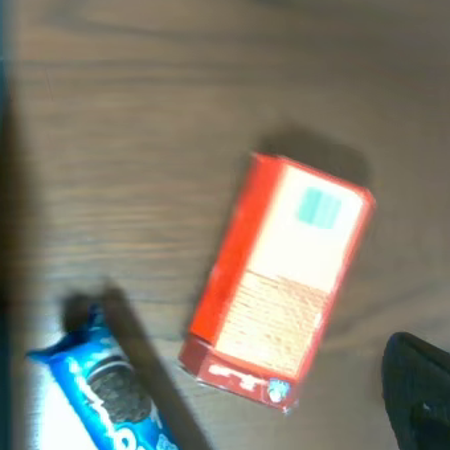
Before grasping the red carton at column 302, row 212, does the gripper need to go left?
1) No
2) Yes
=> 1
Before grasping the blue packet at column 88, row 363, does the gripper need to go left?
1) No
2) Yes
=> 2
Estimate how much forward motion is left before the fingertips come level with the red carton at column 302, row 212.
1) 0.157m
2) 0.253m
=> 1
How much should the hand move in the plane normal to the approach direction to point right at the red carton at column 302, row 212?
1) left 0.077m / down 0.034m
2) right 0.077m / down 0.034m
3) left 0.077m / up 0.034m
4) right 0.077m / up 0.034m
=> 2
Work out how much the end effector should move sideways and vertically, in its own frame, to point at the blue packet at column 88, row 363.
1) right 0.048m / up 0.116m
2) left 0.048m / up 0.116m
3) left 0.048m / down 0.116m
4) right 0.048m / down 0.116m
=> 3
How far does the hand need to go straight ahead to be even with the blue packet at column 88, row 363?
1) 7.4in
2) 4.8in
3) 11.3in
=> 2
